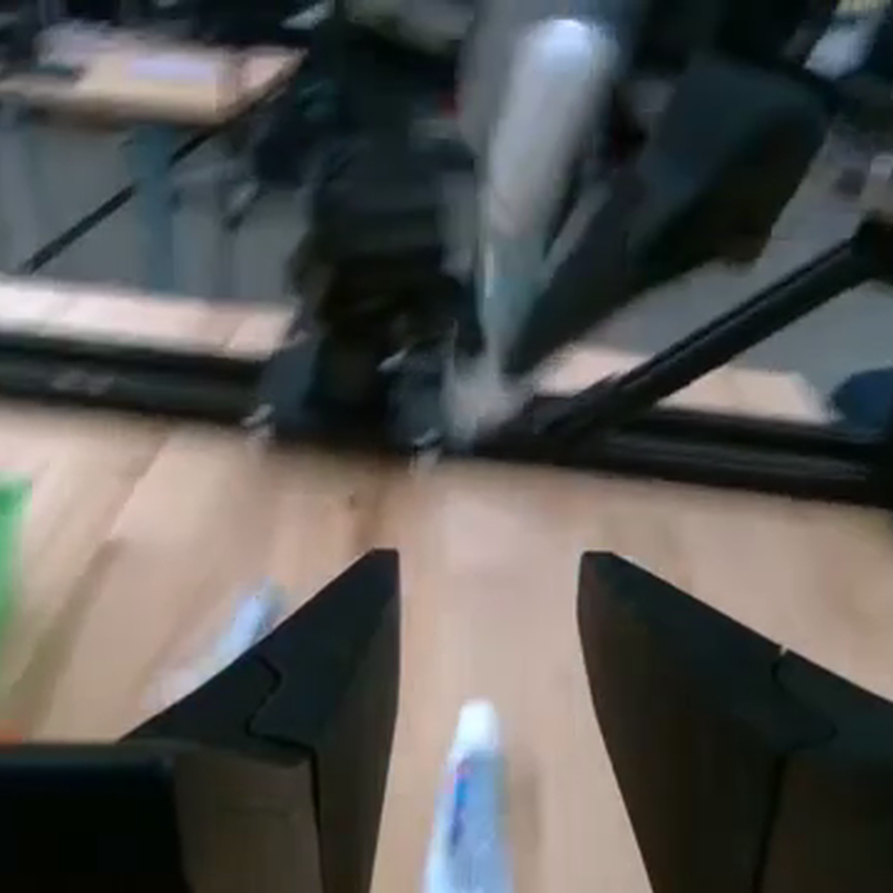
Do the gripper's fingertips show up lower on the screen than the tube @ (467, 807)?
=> no
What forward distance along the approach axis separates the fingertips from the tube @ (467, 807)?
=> about 15.5 centimeters
